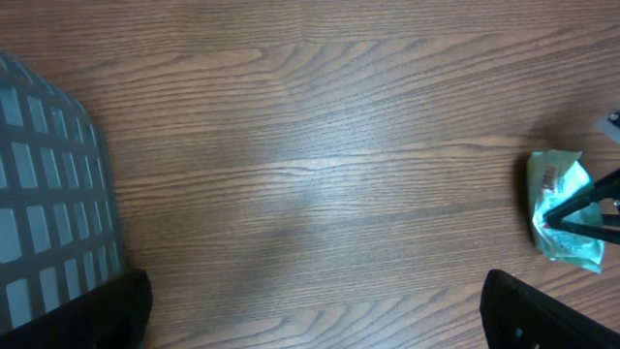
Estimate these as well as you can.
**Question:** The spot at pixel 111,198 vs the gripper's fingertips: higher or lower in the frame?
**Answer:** In the frame, the spot at pixel 111,198 appears higher than the gripper's fingertips.

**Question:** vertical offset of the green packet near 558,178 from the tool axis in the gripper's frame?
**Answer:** It's 7.6 centimetres down in the gripper's frame.

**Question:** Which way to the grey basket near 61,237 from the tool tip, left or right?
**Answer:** Left, that's it.

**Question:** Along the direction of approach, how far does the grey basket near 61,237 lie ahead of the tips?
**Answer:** Estimated 9.2 centimetres.

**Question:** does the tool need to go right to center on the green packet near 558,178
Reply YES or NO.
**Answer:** YES

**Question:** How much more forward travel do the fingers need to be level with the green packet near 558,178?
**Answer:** Approx. 22.5 centimetres.

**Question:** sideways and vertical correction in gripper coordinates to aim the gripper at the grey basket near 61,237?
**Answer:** Move 16.2 centimetres left and 5.3 centimetres down.

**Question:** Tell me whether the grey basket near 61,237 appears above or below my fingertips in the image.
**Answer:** In the image, the grey basket near 61,237 is above the fingertips.

